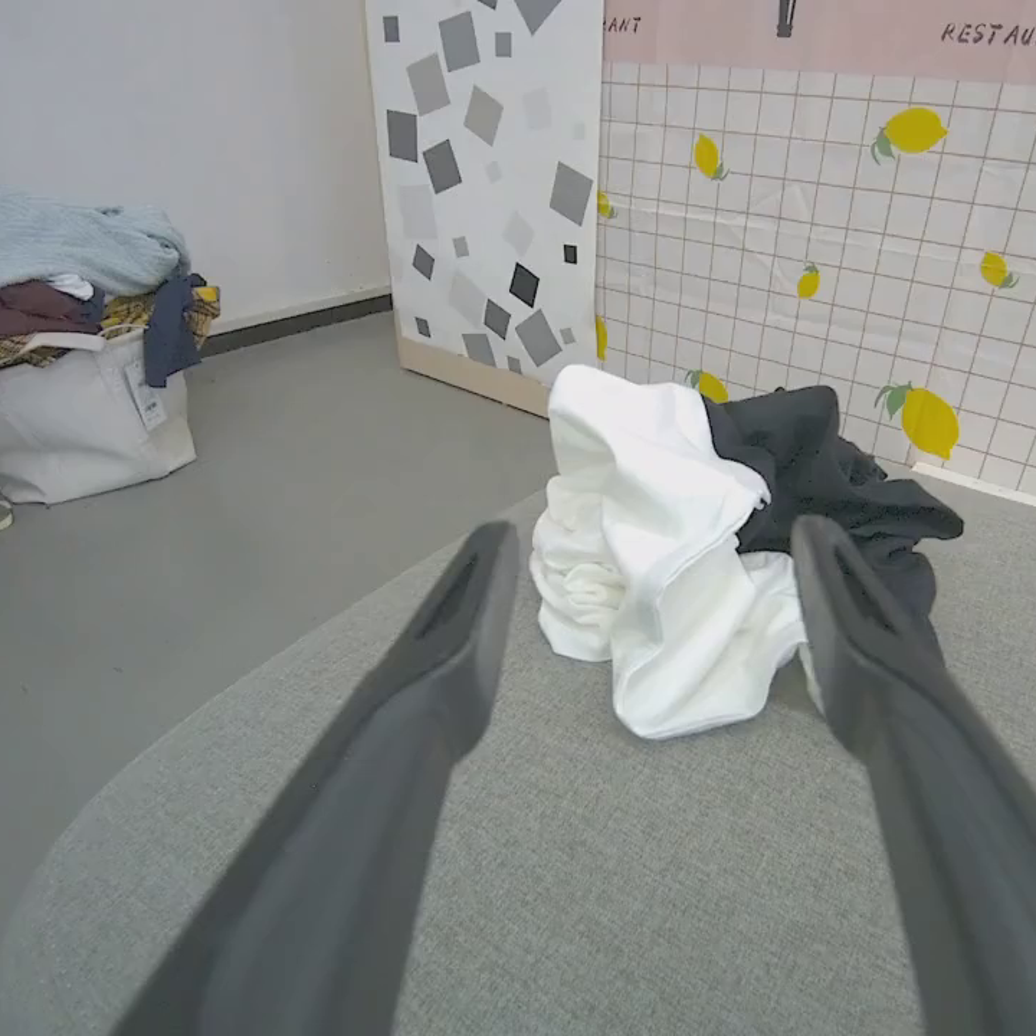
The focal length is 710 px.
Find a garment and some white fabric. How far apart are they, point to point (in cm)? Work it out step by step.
Garment: pixel (774, 429), depth ≈ 36.1 cm
White fabric: pixel (671, 606), depth ≈ 29.9 cm
Offset in the image plane ≈ 9.8 cm
Depth offset = 36.1 - 29.9 = 6.2 cm
Total distance = sqrt(offset in the image plane^2 + depth offset^2) = sqrt(9.8^2 + 6.2^2) = 11.6 cm
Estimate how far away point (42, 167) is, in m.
1.293
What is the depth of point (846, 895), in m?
0.234
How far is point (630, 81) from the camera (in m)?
1.052
